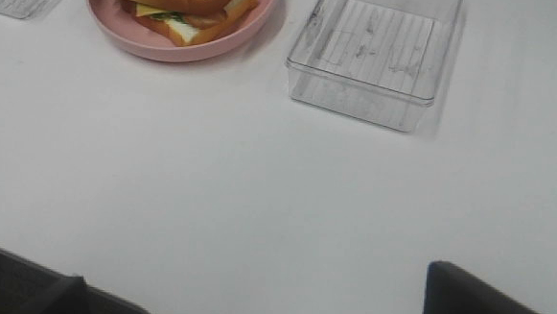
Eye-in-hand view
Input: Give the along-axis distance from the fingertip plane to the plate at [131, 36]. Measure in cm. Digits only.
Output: 42
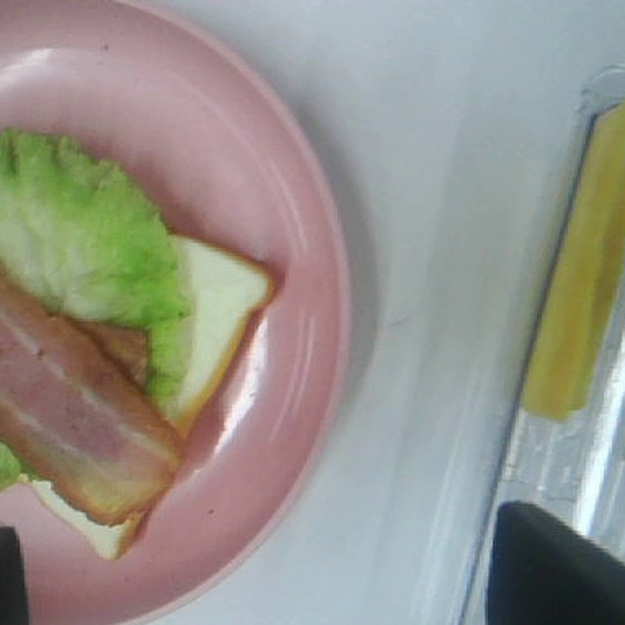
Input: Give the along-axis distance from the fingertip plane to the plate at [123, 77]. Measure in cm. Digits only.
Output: 19
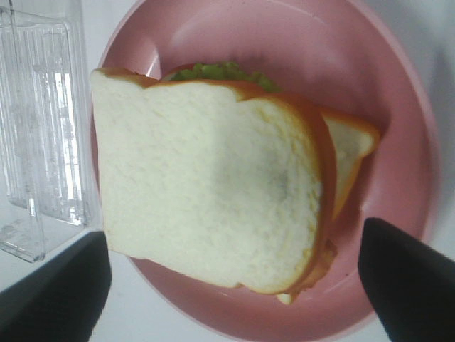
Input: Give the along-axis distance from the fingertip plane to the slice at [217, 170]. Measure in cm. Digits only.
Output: 5
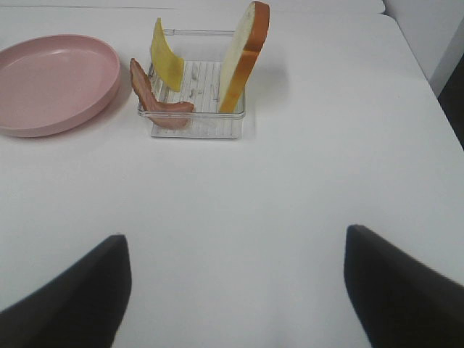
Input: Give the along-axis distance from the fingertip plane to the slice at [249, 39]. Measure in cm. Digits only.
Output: 34
